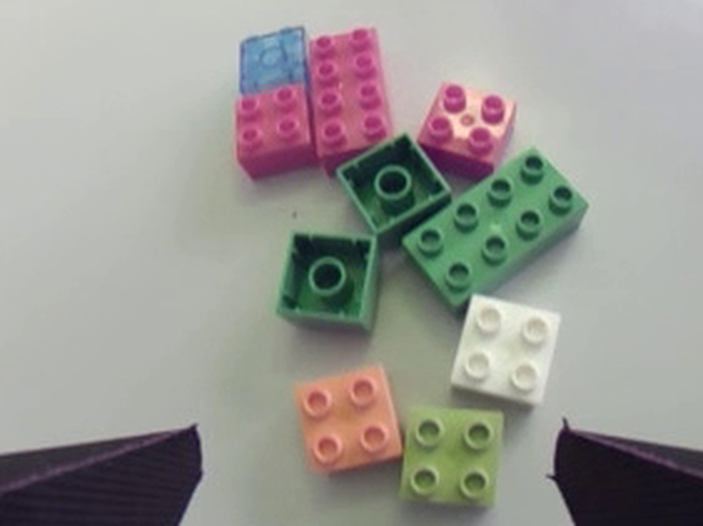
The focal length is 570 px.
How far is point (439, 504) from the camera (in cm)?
19.0
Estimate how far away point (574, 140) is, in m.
0.220
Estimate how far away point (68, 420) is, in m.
0.222
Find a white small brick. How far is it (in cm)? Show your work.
Location: (507, 350)
Edge pixels: (459, 339), (551, 361)
Apparent span = √((551 − 459)² + (361 − 339)²) = 95 px
True span ≈ 3.2 cm
Depth = focal length × true span ÷ apparent span = 570 × 3.2 ÷ 95 = 19.2 cm
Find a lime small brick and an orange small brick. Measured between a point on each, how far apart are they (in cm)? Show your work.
Lime small brick: pixel (454, 457), depth ≈ 17.6 cm
Orange small brick: pixel (345, 420), depth ≈ 18.5 cm
Offset across the image ≈ 3.7 cm
Depth offset = 18.5 − 17.6 = 0.9 cm
Total distance = √(offset across the image² + depth offset²) = √(3.7² + 0.9²) = 3.8 cm
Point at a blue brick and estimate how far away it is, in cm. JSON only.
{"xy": [272, 61], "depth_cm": 23.4}
